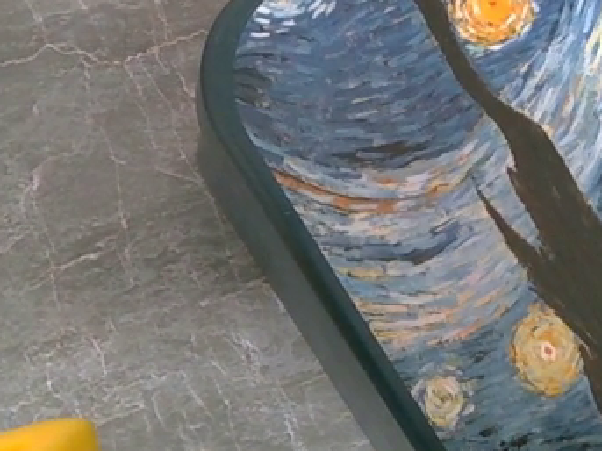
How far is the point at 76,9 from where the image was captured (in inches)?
6.02

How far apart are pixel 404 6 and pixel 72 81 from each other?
0.09 metres

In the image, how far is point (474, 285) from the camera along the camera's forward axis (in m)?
0.09

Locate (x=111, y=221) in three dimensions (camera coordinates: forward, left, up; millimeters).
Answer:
(153, 41, 1)

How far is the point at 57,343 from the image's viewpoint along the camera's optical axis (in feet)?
0.49

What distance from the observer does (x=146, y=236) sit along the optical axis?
154mm

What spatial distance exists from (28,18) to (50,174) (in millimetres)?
34

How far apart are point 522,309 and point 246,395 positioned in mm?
83

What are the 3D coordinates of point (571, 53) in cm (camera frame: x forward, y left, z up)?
(9.3, -3.8, 2.4)

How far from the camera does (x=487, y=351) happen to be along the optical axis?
0.09 metres

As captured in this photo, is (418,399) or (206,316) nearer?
(418,399)

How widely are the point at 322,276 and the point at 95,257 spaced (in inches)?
3.19

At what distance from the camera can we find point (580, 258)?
9.2 cm

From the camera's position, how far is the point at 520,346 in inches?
3.53

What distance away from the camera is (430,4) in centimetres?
8.9

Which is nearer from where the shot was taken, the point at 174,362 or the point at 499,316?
the point at 499,316

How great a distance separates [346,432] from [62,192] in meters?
0.08

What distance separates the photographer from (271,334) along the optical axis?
0.16m

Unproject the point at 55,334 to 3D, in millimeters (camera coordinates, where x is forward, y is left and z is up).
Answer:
(150, 51, -23)

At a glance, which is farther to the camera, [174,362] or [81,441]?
[174,362]
